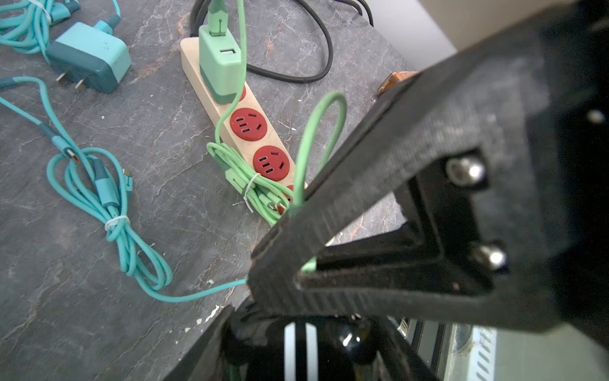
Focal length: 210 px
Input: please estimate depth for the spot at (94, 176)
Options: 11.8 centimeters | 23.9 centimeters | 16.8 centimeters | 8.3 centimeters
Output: 16.8 centimeters
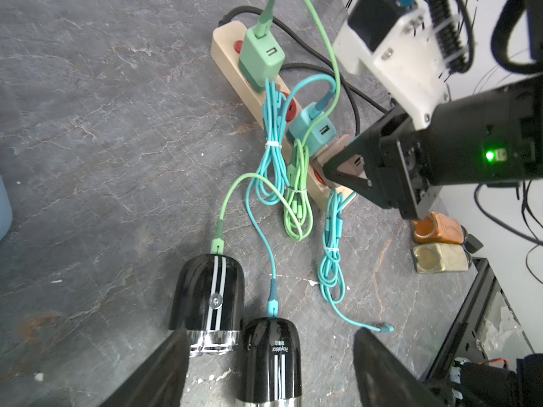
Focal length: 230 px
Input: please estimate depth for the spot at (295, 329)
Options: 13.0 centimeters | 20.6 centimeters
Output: 20.6 centimeters
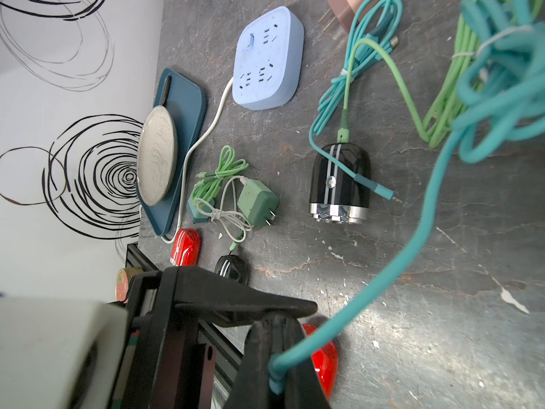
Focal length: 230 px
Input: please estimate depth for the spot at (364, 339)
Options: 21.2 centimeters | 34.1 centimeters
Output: 21.2 centimeters
